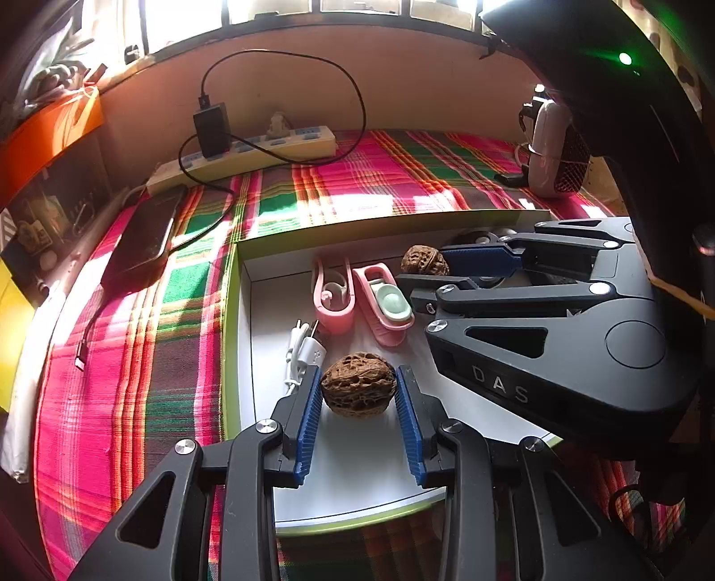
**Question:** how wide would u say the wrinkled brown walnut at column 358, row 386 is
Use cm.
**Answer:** 3.0 cm

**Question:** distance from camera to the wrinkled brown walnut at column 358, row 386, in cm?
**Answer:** 10.2 cm

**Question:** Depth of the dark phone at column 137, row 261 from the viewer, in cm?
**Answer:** 17.2 cm

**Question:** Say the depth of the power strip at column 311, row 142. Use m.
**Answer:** 0.288 m

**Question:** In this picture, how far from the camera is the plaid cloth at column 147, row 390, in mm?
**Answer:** 123 mm

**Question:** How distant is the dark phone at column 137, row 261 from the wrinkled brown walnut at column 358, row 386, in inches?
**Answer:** 8.1 in

